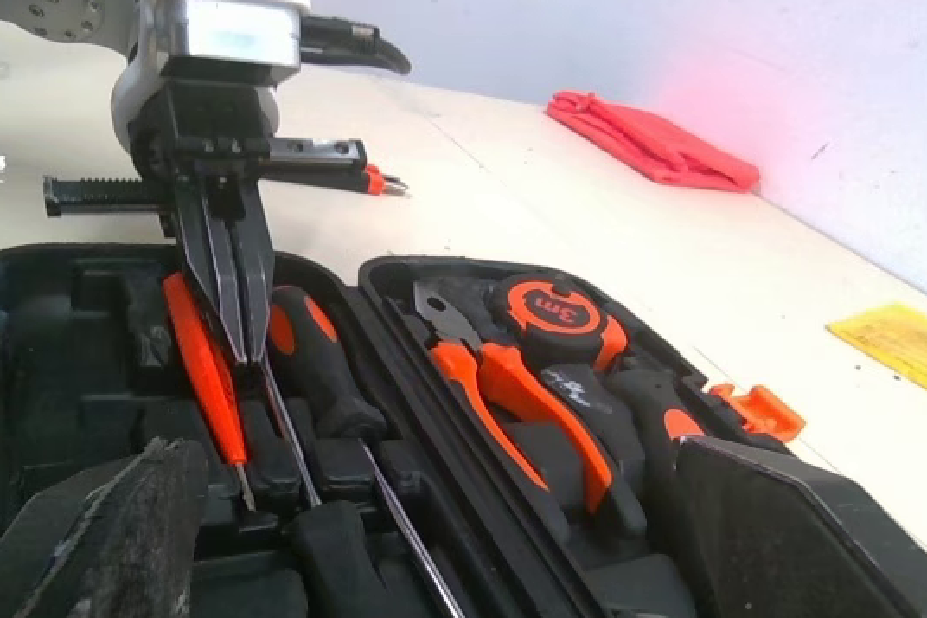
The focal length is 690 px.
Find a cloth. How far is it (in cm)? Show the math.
Pixel: (652, 139)
Edge pixels: (555, 95), (742, 193)
Size in pixels = sqrt((742 - 555)**2 + (193 - 95)**2) = 211 px
True size ~ 23.9 cm
Distance from the camera = focal length * true size / size in pixels = 690 * 23.9 / 211 = 78.2 cm
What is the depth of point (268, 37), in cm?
20.6
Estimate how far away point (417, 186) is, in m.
0.516
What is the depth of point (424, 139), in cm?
62.2
